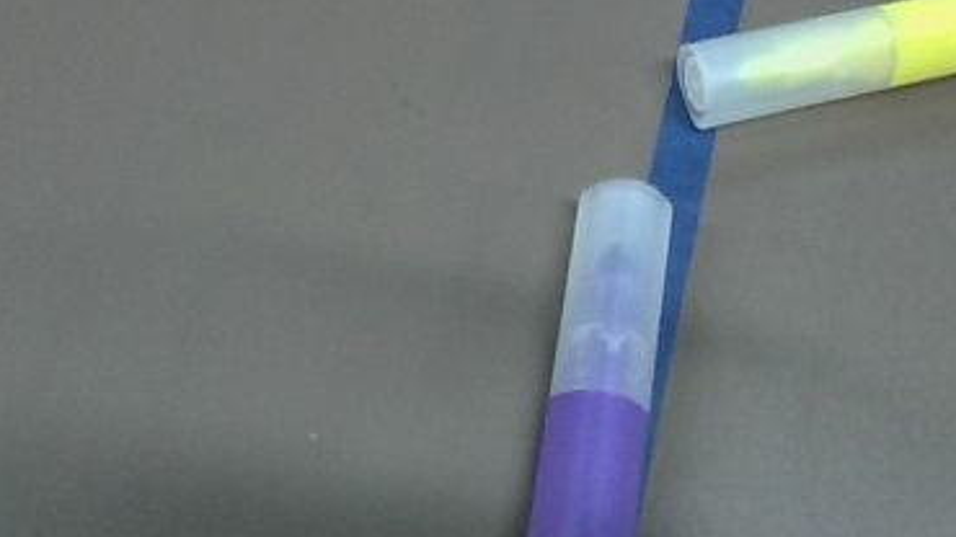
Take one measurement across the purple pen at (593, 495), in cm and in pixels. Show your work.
Actual span ≈ 1.5 cm
Edge pixels: (537, 489), (639, 501)
Span in the image = √((639 − 537)² + (501 − 489)²) = 103 px
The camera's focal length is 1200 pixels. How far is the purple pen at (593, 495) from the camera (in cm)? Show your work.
Distance from the camera = focal length × actual span ÷ span in the image = 1200 × 1.5 ÷ 103 = 17.5 cm
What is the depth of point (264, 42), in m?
0.217
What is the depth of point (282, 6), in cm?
22.0
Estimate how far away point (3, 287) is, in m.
0.195
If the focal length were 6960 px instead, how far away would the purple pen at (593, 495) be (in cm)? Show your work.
Distance from the camera = focal length × actual span ÷ span in the image = 6960 × 1.5 ÷ 103 = 101.4 cm
